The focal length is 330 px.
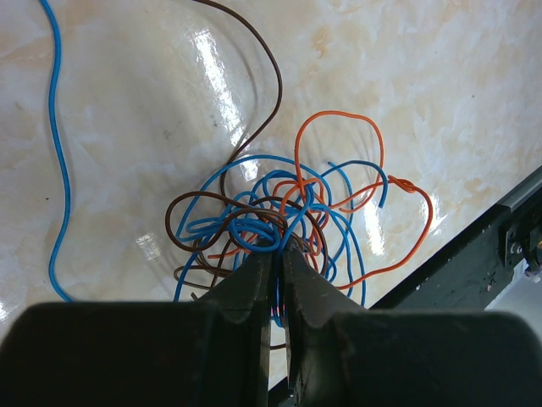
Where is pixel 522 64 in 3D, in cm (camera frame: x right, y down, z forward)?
(21.5, -12.1, 28.5)

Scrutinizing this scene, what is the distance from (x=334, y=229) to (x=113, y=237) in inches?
5.38

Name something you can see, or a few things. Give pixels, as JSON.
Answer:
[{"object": "loose blue wire", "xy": [63, 170]}]

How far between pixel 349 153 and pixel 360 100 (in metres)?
0.033

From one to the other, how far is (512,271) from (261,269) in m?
0.417

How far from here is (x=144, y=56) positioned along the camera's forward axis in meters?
0.137

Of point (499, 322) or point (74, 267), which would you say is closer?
point (499, 322)

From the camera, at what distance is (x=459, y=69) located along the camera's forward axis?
0.797 ft

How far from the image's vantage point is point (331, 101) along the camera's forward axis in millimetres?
192

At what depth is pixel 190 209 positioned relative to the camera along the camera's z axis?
16.8 centimetres

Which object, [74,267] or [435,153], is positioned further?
[435,153]

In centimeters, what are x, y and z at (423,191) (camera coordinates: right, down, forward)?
(12.0, -1.0, 26.6)

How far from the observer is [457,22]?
0.227 meters

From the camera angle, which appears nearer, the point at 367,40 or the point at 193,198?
the point at 193,198

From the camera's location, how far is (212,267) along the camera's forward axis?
0.175m

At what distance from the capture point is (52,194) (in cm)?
13.4

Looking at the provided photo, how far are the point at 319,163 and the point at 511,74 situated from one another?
8.31 inches

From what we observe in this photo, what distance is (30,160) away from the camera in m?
0.127
